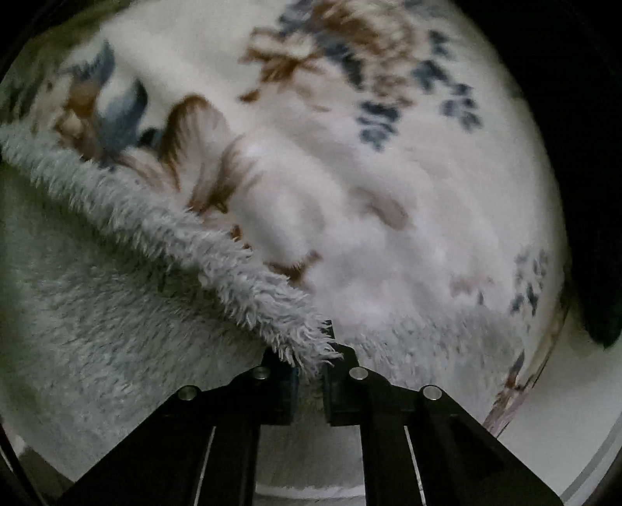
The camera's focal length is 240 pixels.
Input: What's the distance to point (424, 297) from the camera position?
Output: 118 mm
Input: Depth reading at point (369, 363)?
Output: 104 mm
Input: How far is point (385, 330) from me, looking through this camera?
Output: 111 mm
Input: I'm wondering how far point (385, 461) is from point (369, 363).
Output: 65 mm
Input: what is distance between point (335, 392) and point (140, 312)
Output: 86 mm
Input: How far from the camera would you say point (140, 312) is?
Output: 83 mm
